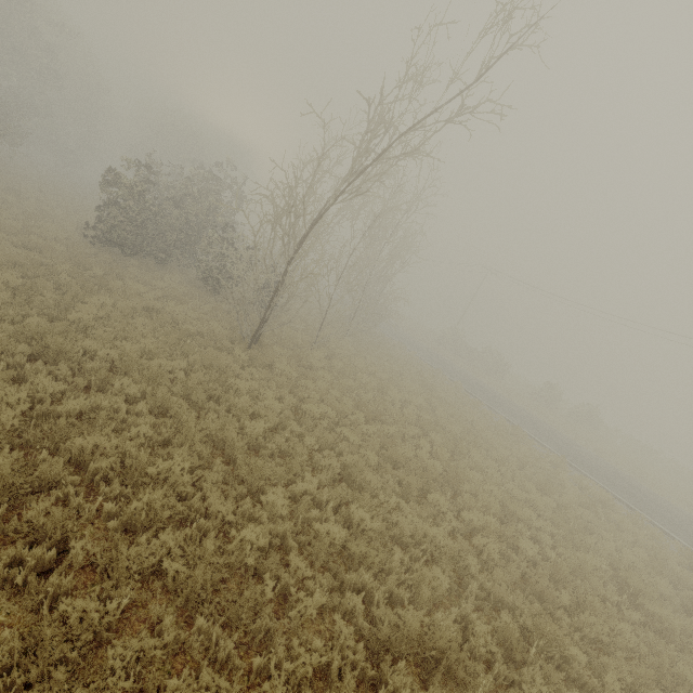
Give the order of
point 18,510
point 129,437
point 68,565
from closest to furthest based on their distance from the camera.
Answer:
1. point 68,565
2. point 18,510
3. point 129,437

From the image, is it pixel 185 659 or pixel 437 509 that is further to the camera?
pixel 437 509

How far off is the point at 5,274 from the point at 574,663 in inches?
622

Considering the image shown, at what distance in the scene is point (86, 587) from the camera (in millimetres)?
4199

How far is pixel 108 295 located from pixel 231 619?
1135 cm

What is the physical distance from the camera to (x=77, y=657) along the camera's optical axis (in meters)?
3.44

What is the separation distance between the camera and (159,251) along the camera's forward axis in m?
19.6

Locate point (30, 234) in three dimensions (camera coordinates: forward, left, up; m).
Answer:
(14.48, 13.19, 4.68)

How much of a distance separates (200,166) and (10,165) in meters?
20.1

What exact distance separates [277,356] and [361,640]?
33.2 ft

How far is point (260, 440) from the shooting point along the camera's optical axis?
27.0 ft

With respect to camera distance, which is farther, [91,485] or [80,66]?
[80,66]

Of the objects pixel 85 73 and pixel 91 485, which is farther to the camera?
pixel 85 73

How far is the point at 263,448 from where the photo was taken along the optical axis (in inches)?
324

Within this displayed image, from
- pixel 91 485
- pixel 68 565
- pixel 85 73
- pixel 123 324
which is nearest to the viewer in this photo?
pixel 68 565

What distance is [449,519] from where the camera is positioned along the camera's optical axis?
29.0ft

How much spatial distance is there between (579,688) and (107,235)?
22245 millimetres

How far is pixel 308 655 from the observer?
407 cm

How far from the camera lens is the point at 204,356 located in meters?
10.3

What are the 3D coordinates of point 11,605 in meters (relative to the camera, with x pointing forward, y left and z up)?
(3.70, 3.58, -2.77)

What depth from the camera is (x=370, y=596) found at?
564 centimetres

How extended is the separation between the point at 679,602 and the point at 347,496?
10.3 metres

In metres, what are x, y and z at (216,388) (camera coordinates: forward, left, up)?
(9.55, 3.60, -1.15)
